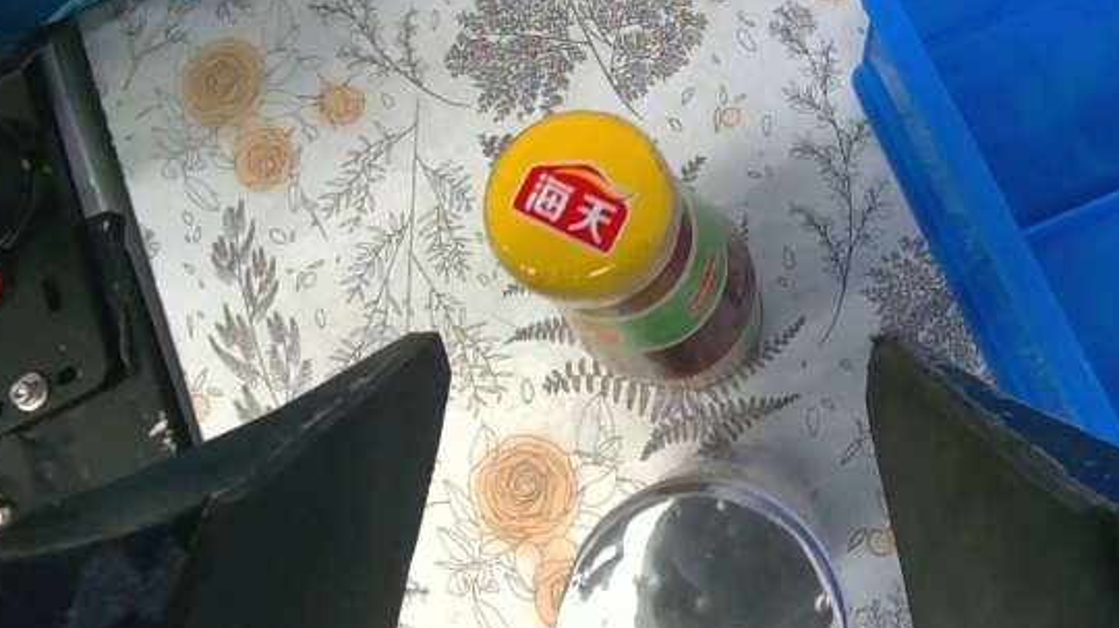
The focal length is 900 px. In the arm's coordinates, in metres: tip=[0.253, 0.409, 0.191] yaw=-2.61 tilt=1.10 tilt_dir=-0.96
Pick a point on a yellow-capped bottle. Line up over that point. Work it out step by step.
Yellow-capped bottle: at (608, 241)
Spot straight below the gripper: (705, 377)
Offset right in the image ≈ -0.006 m
Offset up in the image ≈ 0.016 m
Image right, in the arm's axes = (cos(yaw), sin(yaw)) = (cos(-2.61), sin(-2.61)) = (-0.862, -0.507)
Image up, in the arm's axes = (-sin(yaw), cos(yaw)) = (0.507, -0.862)
Move = offset right × image right + offset up × image up = -0.006 × (-0.862, -0.507) + 0.016 × (0.507, -0.862) = (0.013, -0.011) m
Goal = tip + move = (0.253, 0.409) + (0.013, -0.011) = (0.266, 0.398) m
Length of the move = √(0.013² + (-0.011)²) = 0.017 m
Lined up before moving (within 0.02 m)? 0.017 < 0.02, so yes
